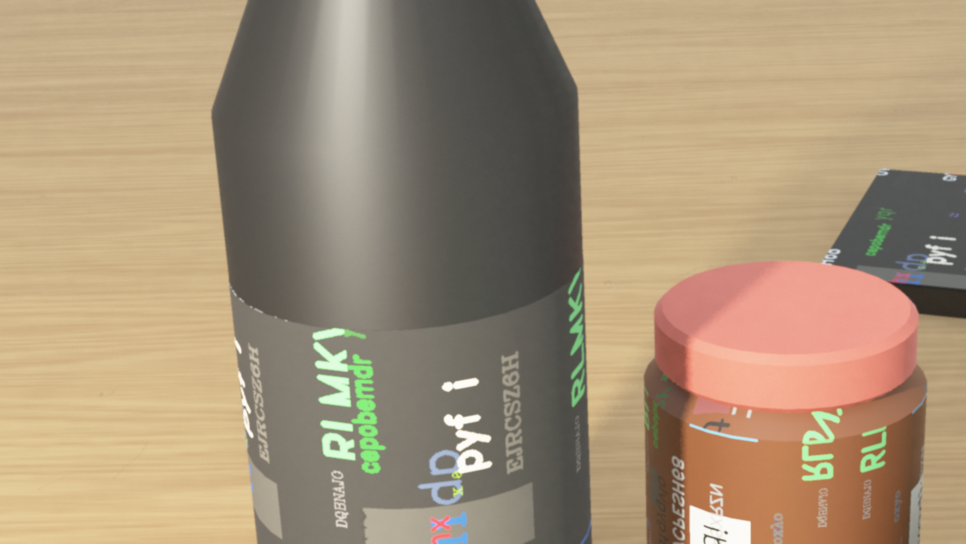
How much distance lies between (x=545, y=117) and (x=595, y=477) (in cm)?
27.6

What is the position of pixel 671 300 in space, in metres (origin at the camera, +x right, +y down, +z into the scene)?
(0.047, 0.007, 0.436)

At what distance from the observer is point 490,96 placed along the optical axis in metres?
0.330

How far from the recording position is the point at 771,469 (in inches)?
16.07

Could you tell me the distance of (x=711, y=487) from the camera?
0.417 m

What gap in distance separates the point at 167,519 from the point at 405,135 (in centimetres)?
29.3

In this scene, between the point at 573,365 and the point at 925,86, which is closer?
the point at 573,365

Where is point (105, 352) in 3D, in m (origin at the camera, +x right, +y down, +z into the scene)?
(-0.156, 0.033, 0.716)

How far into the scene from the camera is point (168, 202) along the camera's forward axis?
0.897 metres

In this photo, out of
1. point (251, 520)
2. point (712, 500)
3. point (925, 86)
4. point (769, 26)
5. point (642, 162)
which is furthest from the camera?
point (769, 26)

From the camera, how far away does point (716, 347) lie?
40.8 centimetres

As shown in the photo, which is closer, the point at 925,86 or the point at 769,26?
the point at 925,86

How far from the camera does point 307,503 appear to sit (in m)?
0.359

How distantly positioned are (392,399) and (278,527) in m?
0.047

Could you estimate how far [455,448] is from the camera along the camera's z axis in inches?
13.69

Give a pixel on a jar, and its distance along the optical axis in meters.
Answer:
(784, 409), 0.405 meters

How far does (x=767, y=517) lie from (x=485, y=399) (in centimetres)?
10.0

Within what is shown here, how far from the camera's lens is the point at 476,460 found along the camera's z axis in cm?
35.0
